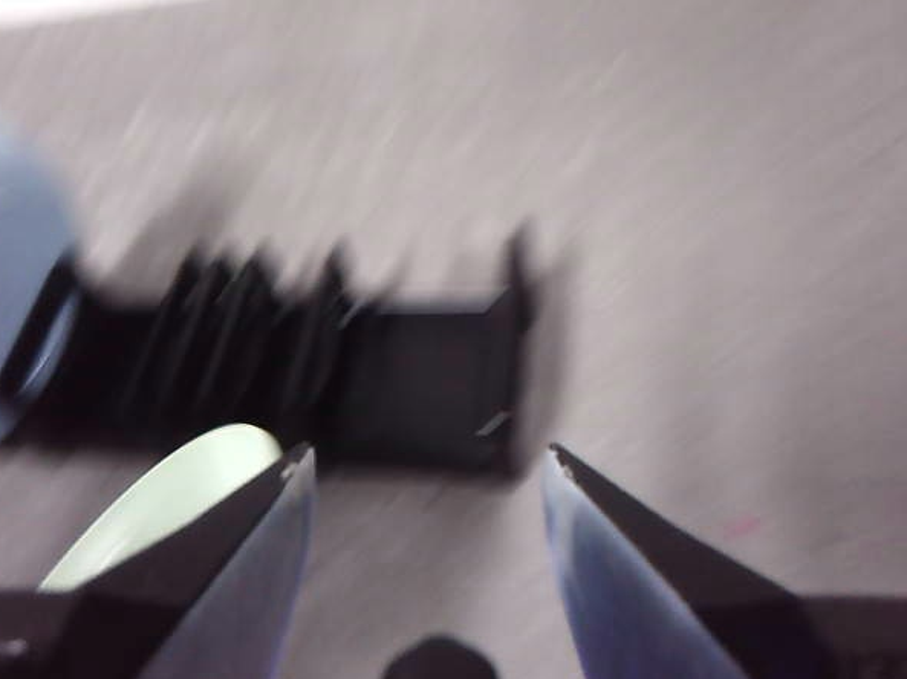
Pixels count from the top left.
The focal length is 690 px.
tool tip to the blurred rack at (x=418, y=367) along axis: 0.27 meters.
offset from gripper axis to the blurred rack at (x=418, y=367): Left by 0.01 meters, down by 0.11 meters.
